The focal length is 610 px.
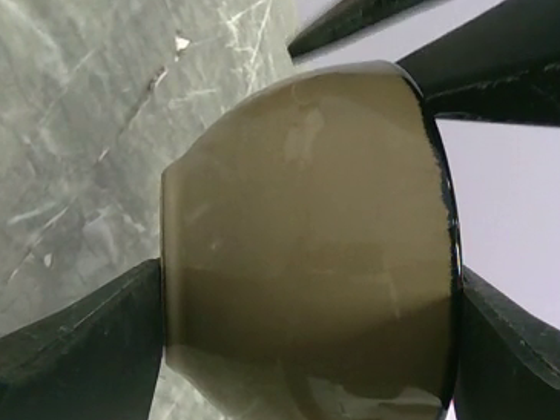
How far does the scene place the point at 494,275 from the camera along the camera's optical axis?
769mm

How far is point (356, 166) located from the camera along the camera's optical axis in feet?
0.415

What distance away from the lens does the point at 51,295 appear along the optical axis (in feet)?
0.718

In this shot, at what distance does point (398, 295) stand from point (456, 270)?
13mm

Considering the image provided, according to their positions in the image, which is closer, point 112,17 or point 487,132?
point 112,17

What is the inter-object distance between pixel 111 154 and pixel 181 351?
0.144m

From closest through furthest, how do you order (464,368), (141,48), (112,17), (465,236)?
(464,368), (112,17), (141,48), (465,236)

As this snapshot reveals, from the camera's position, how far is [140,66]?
291 mm

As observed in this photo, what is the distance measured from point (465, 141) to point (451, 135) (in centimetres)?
1.7

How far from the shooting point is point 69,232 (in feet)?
0.761

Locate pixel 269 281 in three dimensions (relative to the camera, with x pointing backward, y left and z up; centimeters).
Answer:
(-12.5, 0.2, -1.5)

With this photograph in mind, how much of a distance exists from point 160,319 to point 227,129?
1.86 inches

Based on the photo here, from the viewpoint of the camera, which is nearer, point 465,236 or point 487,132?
point 487,132

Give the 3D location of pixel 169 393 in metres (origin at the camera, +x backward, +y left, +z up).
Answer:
(-0.299, 0.053, -0.089)

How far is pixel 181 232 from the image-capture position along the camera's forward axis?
136 mm

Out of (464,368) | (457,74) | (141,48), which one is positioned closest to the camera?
(464,368)

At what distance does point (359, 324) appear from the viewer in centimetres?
12.0

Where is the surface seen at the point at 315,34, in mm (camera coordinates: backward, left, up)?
(-147, -9, 43)

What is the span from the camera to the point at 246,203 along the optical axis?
131mm

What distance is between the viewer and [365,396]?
4.87 inches

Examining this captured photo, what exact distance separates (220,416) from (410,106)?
0.898 feet

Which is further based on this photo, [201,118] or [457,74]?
[201,118]

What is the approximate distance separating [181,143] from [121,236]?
0.265ft
